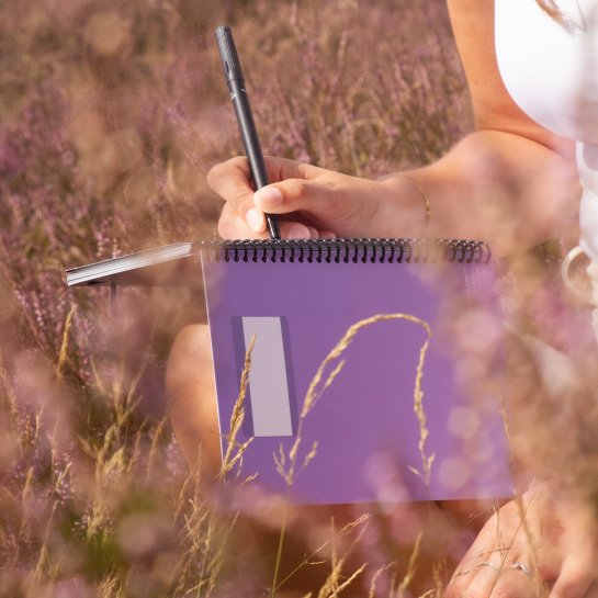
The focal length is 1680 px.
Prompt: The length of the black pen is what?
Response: 0.160 m

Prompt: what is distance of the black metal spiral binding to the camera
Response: 1.098 m

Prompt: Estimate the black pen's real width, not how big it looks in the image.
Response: 0.010 m

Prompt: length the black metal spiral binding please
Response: 0.191 m

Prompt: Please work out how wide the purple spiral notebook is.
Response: 0.212 m

